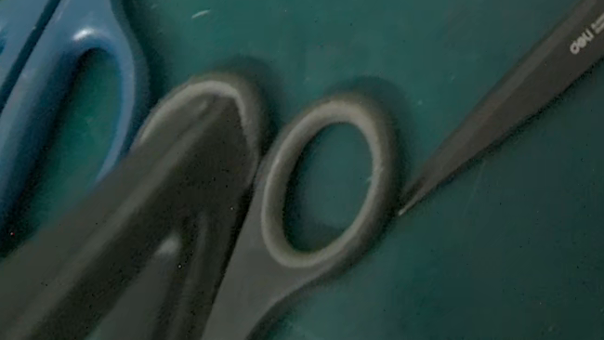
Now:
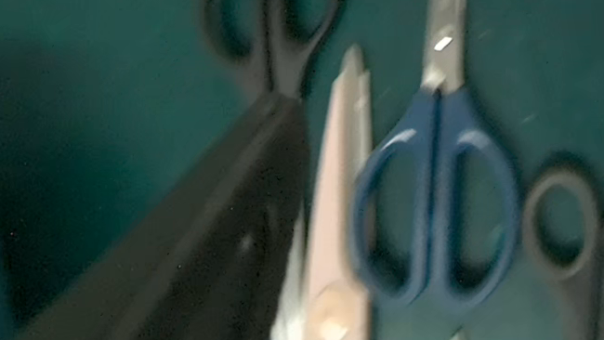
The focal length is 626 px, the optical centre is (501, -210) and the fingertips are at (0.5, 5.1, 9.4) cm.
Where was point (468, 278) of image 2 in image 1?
[13, 243]
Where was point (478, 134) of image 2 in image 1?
[109, 29]
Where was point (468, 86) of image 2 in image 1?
out of view
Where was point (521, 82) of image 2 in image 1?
out of view
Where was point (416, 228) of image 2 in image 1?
out of view
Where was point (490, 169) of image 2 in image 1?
[117, 81]
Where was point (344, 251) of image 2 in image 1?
out of view
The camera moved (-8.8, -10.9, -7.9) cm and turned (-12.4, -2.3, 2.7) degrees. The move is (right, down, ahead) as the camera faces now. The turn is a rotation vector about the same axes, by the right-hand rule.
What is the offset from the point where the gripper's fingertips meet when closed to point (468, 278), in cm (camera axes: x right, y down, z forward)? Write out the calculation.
In image 1: (13, 243)
Lens distortion: small
Without the rotation = (13, 243) rotated by (12.4, 2.3, -2.7) degrees = (122, 71)
Disparity in x = 122 − 468 = -346 px
Pixels from centre = 122 − 501 = -379 px
Depth = (focal length × move right − pixels from centre × move ahead) / disparity = (626 × (-8.8) − (-379) × (-7.9)) / (-346) = (-5508.8 − 2994.1) / (-346) = -8502.9 / (-346) = 24.6 cm
Right of the camera ≈ -1.3 cm
Down from the camera ≈ 17.9 cm
Offset = (right, down, depth) − fingertips = (-1.3, 17.9, 24.6) − (0.5, 5.1, 9.4) = (-1.8, 12.8, 15.2) cm
Is that point where the fingertips would close? no
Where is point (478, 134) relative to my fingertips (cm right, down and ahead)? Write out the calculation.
In image 1: (109, 29)
Lens distortion: small
Without the rotation = (109, 29) rotated by (12.4, 2.3, -2.7) degrees = (172, -104)
Disparity in x = 172 − 478 = -306 px
Pixels from centre = 172 − 501 = -329 px
Depth = (focal length × move right − pixels from centre × move ahead) / disparity = (626 × (-8.8) − (-329) × (-7.9)) / (-306) = (-5508.8 − 2599.1) / (-306) = -8107.9 / (-306) = 26.5 cm
Right of the camera ≈ -1.0 cm
Down from the camera ≈ 13.6 cm
Offset = (right, down, depth) − fingertips = (-1.0, 13.6, 26.5) − (0.5, 5.1, 9.4) = (-1.5, 8.5, 17.1) cm
Is that point where the fingertips would close? no
